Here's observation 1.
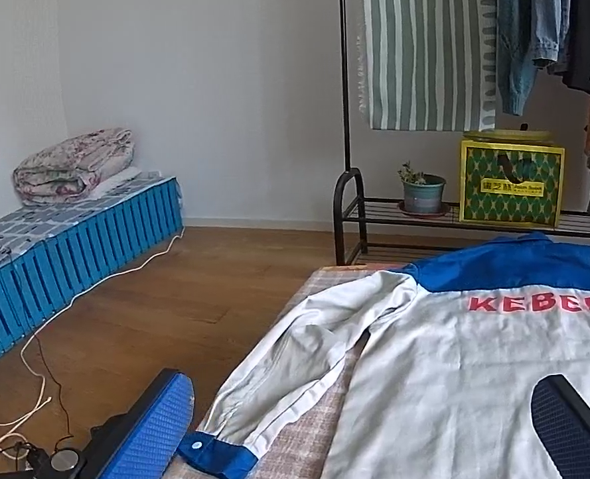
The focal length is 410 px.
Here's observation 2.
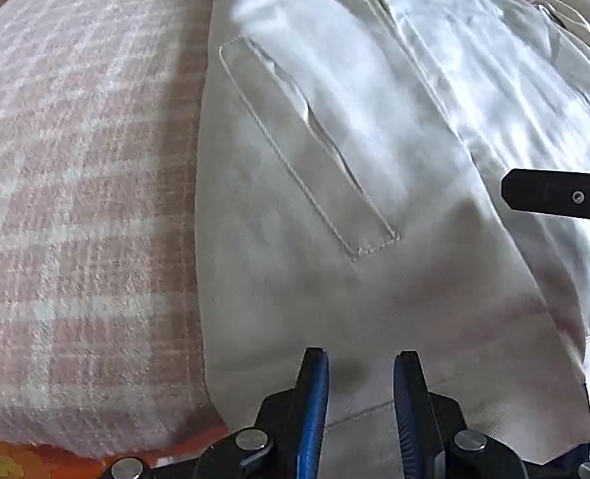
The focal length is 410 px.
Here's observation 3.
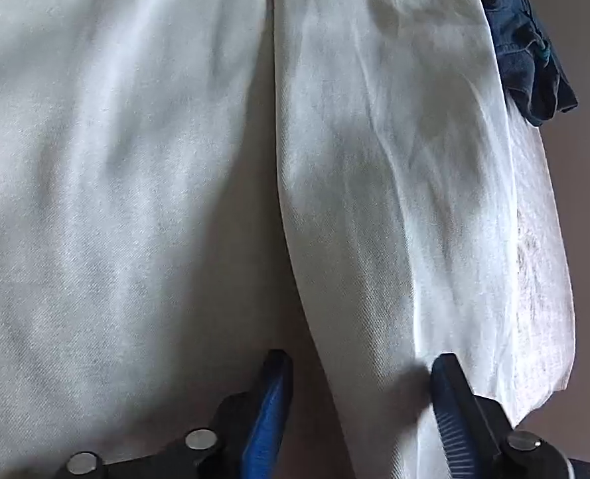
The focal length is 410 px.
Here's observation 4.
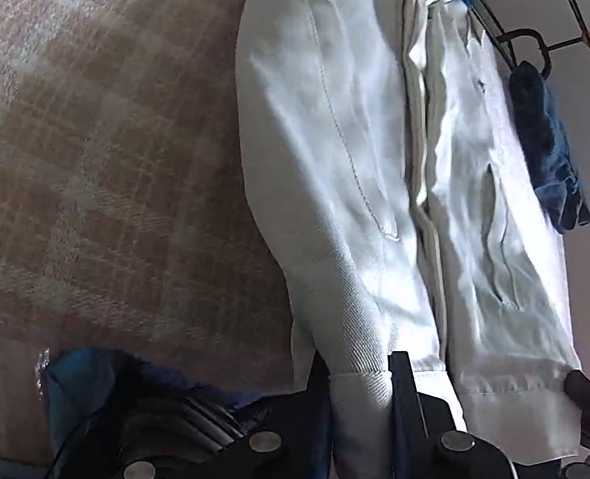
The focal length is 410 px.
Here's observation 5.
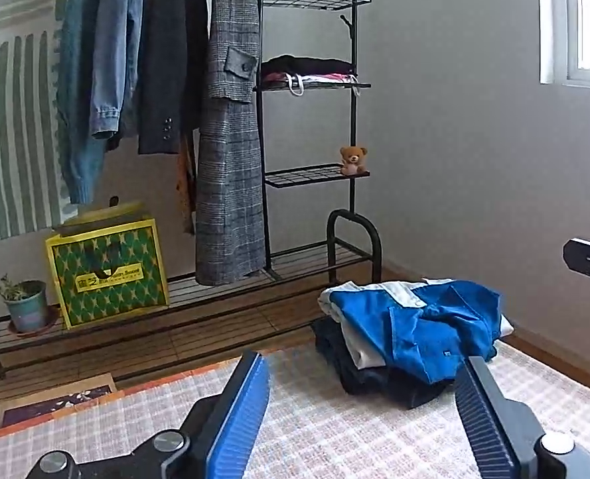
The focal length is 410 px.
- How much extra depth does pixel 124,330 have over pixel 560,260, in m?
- About 0.33 m
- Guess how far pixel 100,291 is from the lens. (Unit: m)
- About 1.06 m
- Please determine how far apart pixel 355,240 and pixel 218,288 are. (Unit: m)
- About 0.65 m
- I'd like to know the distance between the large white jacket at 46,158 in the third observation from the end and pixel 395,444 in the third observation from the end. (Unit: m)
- About 0.13 m
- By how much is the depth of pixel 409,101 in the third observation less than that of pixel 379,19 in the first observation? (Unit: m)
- 0.98 m
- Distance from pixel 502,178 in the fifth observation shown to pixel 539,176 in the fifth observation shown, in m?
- About 0.15 m
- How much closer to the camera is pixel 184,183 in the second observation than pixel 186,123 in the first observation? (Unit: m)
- 1.79 m
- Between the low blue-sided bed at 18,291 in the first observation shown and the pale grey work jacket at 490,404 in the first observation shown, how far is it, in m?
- About 1.53 m
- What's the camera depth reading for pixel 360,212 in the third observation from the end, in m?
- About 0.14 m
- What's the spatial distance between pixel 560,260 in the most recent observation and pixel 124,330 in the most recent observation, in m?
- About 1.54 m
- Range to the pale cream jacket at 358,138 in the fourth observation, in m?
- About 0.20 m
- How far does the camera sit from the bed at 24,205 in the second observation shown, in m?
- About 0.19 m
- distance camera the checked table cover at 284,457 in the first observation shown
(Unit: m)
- About 0.44 m
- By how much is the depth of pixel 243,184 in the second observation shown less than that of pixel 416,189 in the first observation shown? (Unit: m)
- 1.12 m
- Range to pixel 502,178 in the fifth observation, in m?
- About 1.27 m
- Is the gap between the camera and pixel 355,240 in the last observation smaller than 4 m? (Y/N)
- Y
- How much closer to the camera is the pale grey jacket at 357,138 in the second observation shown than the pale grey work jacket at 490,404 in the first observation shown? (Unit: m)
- 0.25 m
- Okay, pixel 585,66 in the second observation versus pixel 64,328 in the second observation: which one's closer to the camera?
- Pixel 64,328 in the second observation
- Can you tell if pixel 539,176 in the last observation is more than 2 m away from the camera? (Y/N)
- N
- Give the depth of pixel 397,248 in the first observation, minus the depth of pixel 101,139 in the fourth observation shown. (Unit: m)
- 1.46 m
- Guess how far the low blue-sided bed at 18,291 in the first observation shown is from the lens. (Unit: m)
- About 1.27 m
